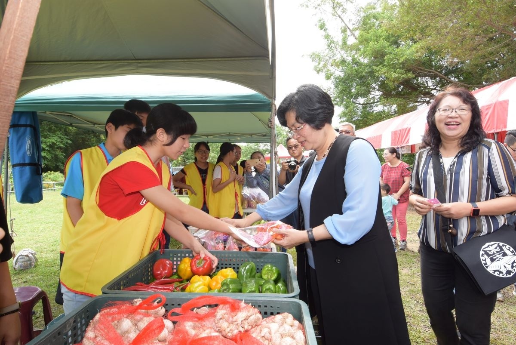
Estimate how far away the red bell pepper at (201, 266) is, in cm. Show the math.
Opposite edges: (190, 265), (212, 265)
Actual span ≈ 15.8 cm
Span in pixels = 212 - 190 = 22 px
Focal length ≈ 300 px
Depth = focal length × actual span / span in pixels = 300 × 15.8 / 22 = 215.5 cm
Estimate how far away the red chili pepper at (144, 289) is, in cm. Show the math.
Opposite edges: (122, 289), (160, 291)
Actual span ≈ 21.5 cm
Span in pixels = √((160 - 122)² + (291 - 289)²) = 38 px
Depth = focal length × actual span / span in pixels = 300 × 21.5 / 38 = 169.7 cm
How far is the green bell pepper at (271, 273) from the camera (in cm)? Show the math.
Opposite edges: (260, 272), (280, 272)
Actual span ≈ 12.9 cm
Span in pixels = 280 - 260 = 20 px
Depth = focal length × actual span / span in pixels = 300 × 12.9 / 20 = 193.5 cm
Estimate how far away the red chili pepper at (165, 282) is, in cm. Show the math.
Opposite edges: (149, 283), (182, 279)
Actual span ≈ 22.5 cm
Span in pixels = √((182 - 149)² + (283 - 279)²) = 33 px
Depth = focal length × actual span / span in pixels = 300 × 22.5 / 33 = 204.5 cm
